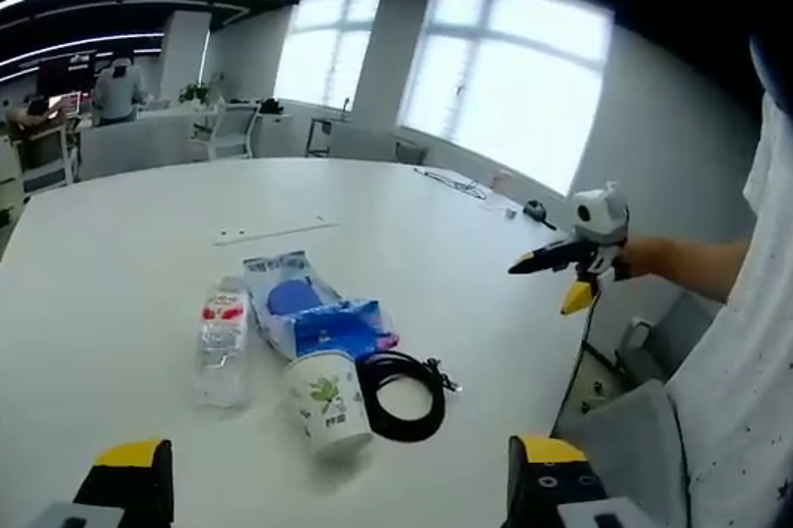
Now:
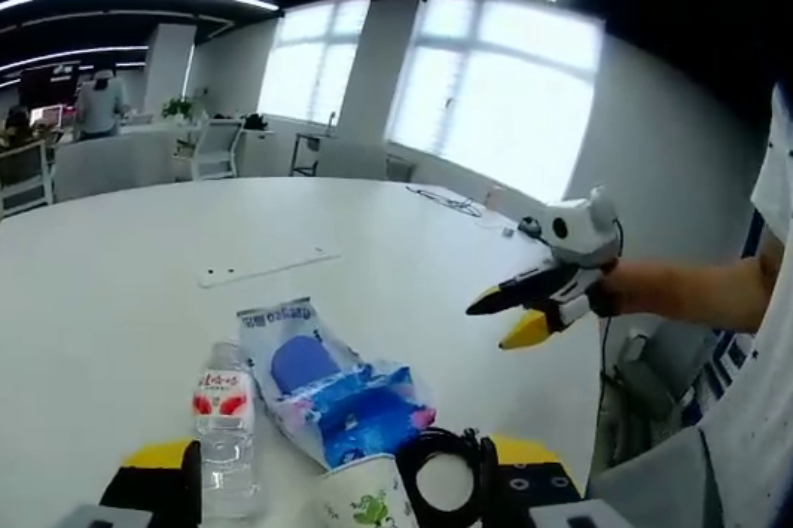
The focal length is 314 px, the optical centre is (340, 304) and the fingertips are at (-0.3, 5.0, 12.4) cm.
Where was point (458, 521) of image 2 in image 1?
[416, 431]
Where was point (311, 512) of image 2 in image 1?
[285, 406]
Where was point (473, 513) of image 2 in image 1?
[428, 427]
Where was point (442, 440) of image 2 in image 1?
[405, 365]
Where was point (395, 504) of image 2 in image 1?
[346, 390]
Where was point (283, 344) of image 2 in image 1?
[279, 284]
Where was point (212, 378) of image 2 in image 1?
[218, 297]
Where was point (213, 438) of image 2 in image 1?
[213, 333]
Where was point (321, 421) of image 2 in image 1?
[296, 326]
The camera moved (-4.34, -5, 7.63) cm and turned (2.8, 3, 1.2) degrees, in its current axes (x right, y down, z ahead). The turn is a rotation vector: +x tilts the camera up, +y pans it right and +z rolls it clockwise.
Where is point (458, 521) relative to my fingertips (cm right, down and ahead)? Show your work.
Match in image 1: (416, 431)
Lens distortion: too large to triangulate
Depth by eye ≈ 21.4 cm
Right of the camera ≈ 10.4 cm
Down from the camera ≈ 19.1 cm
Offset = (right, down, depth) - fingertips = (10.4, 19.1, 21.4) - (-0.3, 5.0, 12.4) = (10.7, 14.1, 9.0) cm
Is that point where the fingertips would close? no
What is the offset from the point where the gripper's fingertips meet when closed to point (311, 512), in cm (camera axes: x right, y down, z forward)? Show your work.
Match in image 1: (285, 406)
Lens distortion: too large to triangulate
Depth by eye ≈ 21.1 cm
Right of the camera ≈ -2.3 cm
Down from the camera ≈ 16.7 cm
Offset = (right, down, depth) - fingertips = (-2.3, 16.7, 21.1) - (-0.3, 5.0, 12.4) = (-2.0, 11.7, 8.7) cm
Is that point where the fingertips would close? no
